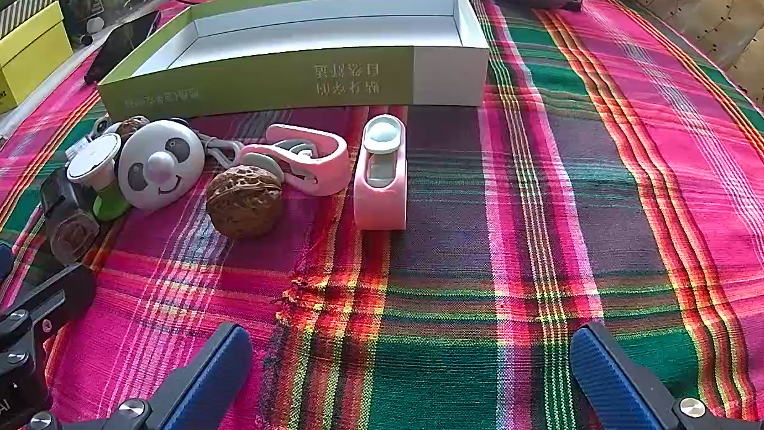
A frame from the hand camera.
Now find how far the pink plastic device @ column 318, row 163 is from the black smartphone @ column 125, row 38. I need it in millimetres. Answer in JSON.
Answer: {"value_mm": 388}
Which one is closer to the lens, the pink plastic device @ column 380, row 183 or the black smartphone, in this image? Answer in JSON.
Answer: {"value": "pink plastic device"}
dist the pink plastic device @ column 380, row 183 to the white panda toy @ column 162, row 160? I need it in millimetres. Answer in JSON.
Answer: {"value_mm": 101}
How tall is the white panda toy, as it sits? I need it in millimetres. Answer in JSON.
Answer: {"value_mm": 27}
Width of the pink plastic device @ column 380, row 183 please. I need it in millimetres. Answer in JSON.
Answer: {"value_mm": 18}
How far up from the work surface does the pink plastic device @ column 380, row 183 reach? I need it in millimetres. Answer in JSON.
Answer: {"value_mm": 22}
